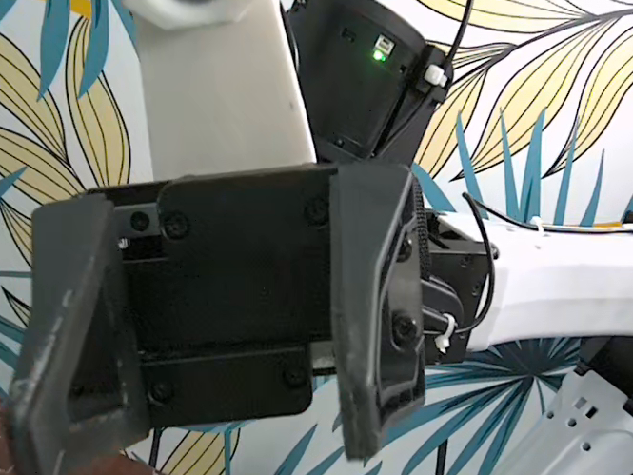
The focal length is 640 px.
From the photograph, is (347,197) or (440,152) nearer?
(347,197)

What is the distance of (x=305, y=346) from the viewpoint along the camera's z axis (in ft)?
0.618

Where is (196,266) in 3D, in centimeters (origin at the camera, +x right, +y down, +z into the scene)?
(-3.5, 0.8, 18.3)

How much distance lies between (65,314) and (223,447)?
0.658m

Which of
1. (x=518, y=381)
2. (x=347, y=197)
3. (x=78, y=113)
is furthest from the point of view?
(x=518, y=381)

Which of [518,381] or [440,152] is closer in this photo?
[440,152]

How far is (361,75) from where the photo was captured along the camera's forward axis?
0.249m

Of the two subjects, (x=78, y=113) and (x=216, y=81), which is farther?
(x=78, y=113)

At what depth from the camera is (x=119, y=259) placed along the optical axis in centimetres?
18.2

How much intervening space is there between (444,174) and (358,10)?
0.475 meters

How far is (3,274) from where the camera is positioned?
0.688 meters

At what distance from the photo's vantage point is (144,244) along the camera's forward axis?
189 millimetres

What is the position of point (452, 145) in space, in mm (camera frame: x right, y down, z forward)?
(146, -92, 697)

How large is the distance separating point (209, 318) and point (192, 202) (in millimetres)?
34

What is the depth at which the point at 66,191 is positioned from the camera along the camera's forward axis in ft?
2.213

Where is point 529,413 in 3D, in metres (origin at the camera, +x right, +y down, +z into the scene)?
(0.262, 0.205, 0.788)

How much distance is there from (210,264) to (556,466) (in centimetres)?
33.8

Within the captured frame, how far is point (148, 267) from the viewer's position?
18.9 cm

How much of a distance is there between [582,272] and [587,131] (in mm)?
416

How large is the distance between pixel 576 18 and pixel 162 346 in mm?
635

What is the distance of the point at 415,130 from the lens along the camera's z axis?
27.9 cm

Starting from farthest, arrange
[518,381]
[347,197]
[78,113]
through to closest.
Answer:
[518,381] → [78,113] → [347,197]

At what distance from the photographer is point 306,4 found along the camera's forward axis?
0.825 feet
